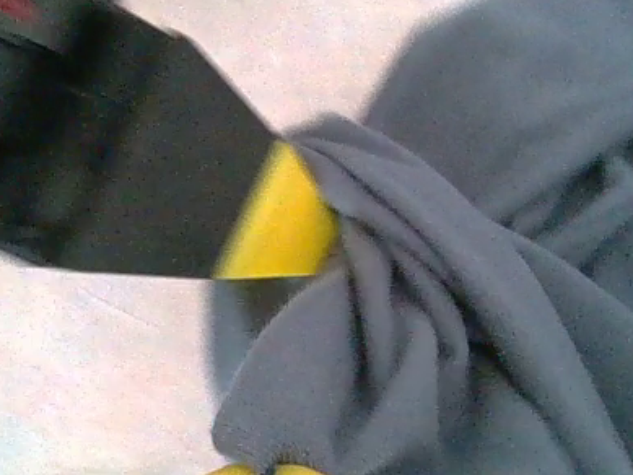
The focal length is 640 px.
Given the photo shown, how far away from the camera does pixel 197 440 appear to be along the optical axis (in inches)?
12.50

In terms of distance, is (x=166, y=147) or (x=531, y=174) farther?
(x=531, y=174)

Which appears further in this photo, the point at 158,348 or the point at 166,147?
the point at 158,348

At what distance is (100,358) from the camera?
37.1 cm

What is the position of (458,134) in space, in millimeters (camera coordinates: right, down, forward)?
(53, -39, 252)

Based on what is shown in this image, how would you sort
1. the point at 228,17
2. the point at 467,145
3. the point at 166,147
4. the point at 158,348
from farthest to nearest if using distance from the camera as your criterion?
the point at 228,17 → the point at 158,348 → the point at 467,145 → the point at 166,147

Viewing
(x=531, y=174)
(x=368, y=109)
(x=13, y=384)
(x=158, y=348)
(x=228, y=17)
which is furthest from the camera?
(x=228, y=17)

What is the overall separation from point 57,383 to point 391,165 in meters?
0.298

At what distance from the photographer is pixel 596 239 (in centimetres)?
22.1

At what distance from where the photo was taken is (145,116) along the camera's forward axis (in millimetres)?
138

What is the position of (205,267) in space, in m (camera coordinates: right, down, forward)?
(-0.025, 0.007, 0.144)

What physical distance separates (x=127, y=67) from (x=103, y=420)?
10.38 inches

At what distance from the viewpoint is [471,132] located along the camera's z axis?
249mm

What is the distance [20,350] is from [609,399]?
13.95 inches

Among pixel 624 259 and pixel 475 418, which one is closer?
pixel 475 418

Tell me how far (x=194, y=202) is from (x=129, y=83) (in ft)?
0.099

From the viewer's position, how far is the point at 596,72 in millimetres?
234

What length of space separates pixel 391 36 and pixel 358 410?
0.318 m

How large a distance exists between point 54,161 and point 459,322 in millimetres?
98

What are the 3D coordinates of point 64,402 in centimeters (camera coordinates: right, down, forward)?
(-15.1, 9.9, 36.7)

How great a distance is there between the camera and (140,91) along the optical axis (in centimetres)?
14.0

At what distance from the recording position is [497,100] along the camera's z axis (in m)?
0.247

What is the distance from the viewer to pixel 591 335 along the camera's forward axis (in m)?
0.189
